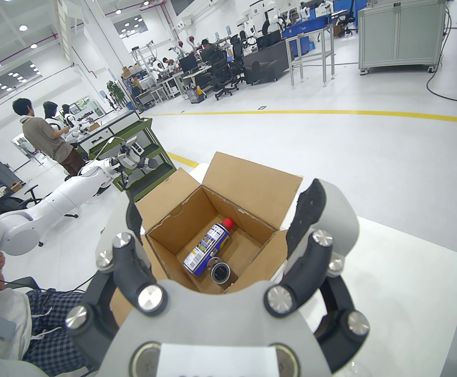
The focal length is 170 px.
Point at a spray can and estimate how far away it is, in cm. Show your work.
Pixel: (209, 246)
Edges: (190, 271), (229, 219)
Size in pixels = √((229 - 190)² + (271 - 219)²) = 65 px
Real size ≈ 19.3 cm
Distance = focal length · real size / size in pixels = 170 · 19.3 / 65 = 50.5 cm
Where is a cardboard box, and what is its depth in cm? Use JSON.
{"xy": [250, 186], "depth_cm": 42.6}
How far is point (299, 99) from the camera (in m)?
2.691
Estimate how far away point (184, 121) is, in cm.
394.6
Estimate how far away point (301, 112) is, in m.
2.342
